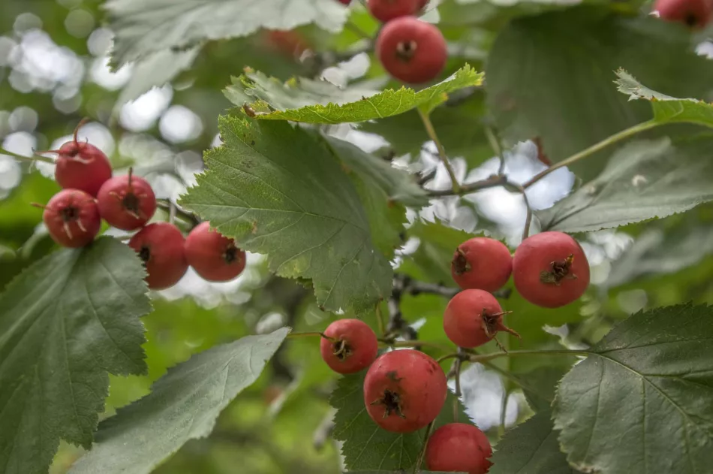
Input: Checking: how far is the ripe red fruit seen at 404,390 from my camera right now, in m?
Output: 0.173
Input: What's the physical length of the thin green stem seen at 594,149, in m?
Output: 0.033
Input: Give your best guess for how wide the ripe red fruit seen at 404,390 is. Answer in m.
Output: 0.015
